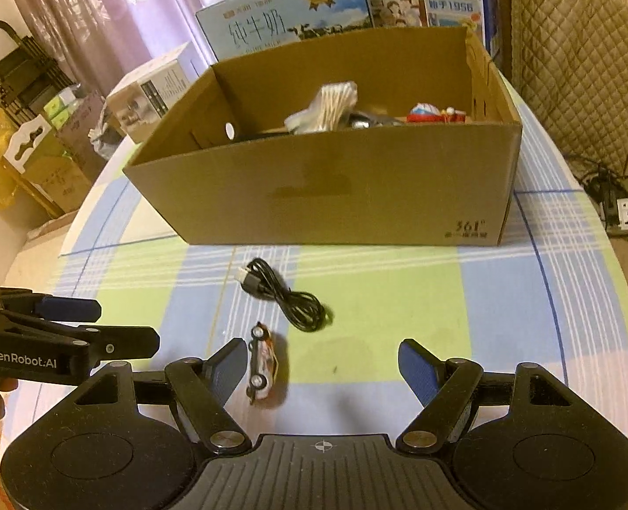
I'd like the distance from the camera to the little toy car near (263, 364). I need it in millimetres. 232 millimetres
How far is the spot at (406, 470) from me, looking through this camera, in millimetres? 47 millimetres
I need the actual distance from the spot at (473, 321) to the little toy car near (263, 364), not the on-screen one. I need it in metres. 0.164 metres
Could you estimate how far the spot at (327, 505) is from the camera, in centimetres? 4.0 centimetres
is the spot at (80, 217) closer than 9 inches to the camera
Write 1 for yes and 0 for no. 0
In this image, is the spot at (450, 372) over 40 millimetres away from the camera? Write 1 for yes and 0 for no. 1
